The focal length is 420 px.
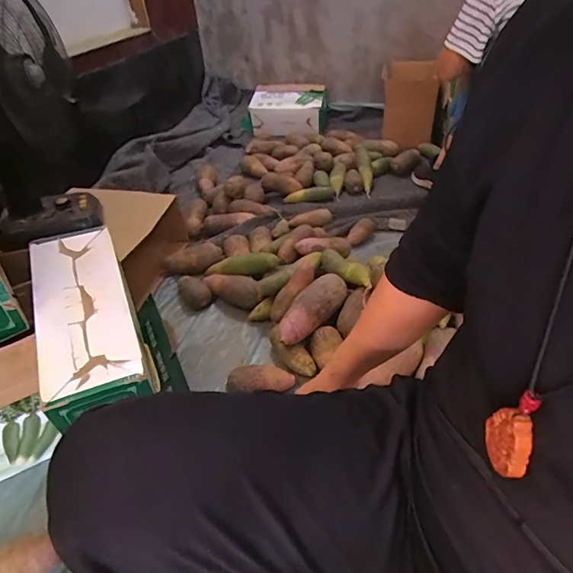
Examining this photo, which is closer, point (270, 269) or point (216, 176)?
point (270, 269)

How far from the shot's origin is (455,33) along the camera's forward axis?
1.065m

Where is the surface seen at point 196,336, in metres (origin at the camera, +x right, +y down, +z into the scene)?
(-0.218, 0.122, 1.033)

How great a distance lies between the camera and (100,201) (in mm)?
1161

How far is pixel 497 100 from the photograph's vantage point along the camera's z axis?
9.23 inches

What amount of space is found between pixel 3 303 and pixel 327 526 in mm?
546

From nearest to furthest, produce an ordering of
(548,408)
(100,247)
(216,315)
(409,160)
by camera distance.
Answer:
1. (548,408)
2. (100,247)
3. (216,315)
4. (409,160)

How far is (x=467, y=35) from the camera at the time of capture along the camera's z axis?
1039mm

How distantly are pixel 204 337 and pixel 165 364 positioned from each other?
16.0 centimetres

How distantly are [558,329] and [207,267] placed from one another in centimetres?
107.8

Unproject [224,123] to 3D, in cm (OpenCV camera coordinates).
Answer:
(-31.9, -83.8, 217.3)

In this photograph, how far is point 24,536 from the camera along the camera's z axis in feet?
2.073

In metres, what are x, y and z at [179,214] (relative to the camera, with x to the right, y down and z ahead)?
(-0.337, -0.226, 1.332)

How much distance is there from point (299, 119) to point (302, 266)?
128.1 centimetres

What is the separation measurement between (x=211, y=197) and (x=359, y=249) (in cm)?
59.1

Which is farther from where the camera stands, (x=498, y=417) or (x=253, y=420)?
(x=253, y=420)

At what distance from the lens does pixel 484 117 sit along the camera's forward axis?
242mm

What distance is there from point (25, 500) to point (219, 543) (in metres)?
0.586

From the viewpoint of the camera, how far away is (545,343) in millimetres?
210

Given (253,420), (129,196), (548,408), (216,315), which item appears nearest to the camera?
(548,408)

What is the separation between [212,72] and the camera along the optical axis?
210.7cm

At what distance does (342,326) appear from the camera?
2.956 ft

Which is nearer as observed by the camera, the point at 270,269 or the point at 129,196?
the point at 270,269
